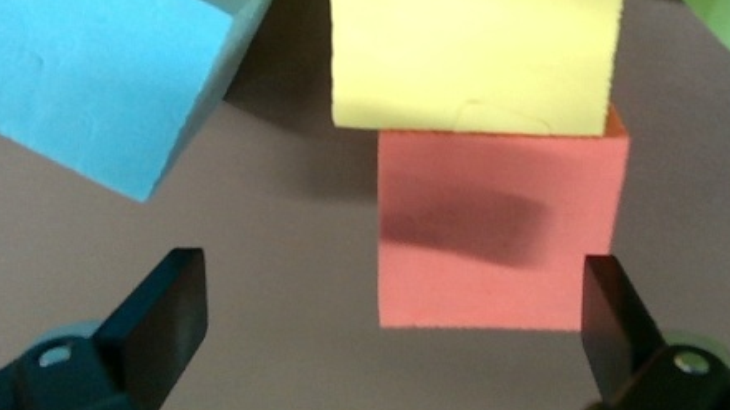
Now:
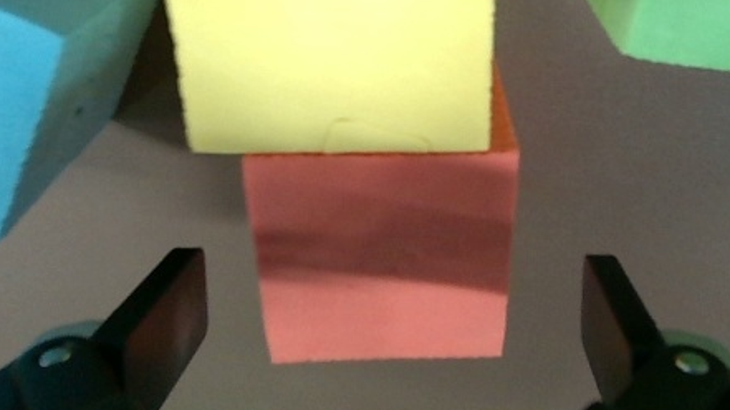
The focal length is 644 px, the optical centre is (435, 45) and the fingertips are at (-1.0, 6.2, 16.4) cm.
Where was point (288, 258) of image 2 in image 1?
[409, 228]
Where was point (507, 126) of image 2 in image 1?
[615, 115]
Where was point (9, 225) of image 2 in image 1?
[156, 187]
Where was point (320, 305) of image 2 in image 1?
[431, 273]
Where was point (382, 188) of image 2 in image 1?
[502, 166]
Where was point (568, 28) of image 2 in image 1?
[654, 31]
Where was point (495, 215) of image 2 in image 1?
[602, 196]
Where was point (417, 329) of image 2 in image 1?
[517, 301]
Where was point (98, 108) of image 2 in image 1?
[221, 87]
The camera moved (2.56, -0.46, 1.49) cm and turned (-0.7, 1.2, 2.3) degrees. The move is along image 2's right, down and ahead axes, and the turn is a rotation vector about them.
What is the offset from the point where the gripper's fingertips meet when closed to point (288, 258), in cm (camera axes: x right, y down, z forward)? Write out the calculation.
Match in image 1: (409, 228)
Lens distortion: small
Corrected for the turn = (409, 228) rotated by (0.7, -1.2, -2.3) degrees = (403, 221)
Parallax in x = 403 - 288 = 115 px
Pixels from centre = 403 - 435 = -32 px
Depth = (focal length * move right - pixels from centre * move ahead) / parallax = (644 * 2.56 - (-32) * 1.49) / 115 = (1648.64 - (-47.68)) / 115 = 1696.32 / 115 = 14.8 cm
Right of the camera = (x - centre x) * depth / focal length = (288 - 435) * 14.8 / 644 = -3.4 cm
Down from the camera = (y - centre y) * depth / focal length = (258 - 45) * 14.8 / 644 = 4.9 cm
Offset = (right, down, depth) - fingertips = (-3.4, 4.9, 14.8) - (-1.0, 6.2, 16.4) = (-2.4, -1.3, -1.6) cm
Would the fingertips close on that exact spot? maybe
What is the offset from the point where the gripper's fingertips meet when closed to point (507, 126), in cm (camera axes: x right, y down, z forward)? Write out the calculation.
Match in image 1: (615, 115)
Lens distortion: small
Corrected for the turn = (615, 115) rotated by (0.7, -1.2, -2.3) degrees = (603, 100)
Parallax in x = 603 - 507 = 96 px
Pixels from centre = 603 - 435 = 168 px
Depth = (focal length * move right - pixels from centre * move ahead) / parallax = (644 * 2.56 - 168 * 1.49) / 96 = (1648.64 - 250.32) / 96 = 1398.32 / 96 = 14.6 cm
Right of the camera = (x - centre x) * depth / focal length = (507 - 435) * 14.6 / 644 = 1.6 cm
Down from the camera = (y - centre y) * depth / focal length = (126 - 45) * 14.6 / 644 = 1.8 cm
Offset = (right, down, depth) - fingertips = (1.6, 1.8, 14.6) - (-1.0, 6.2, 16.4) = (2.6, -4.4, -1.8) cm
Would the fingertips close on that exact spot? no
